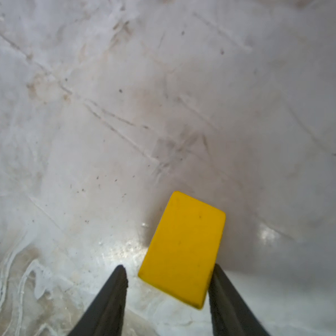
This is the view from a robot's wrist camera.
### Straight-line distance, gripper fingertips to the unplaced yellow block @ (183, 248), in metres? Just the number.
0.020

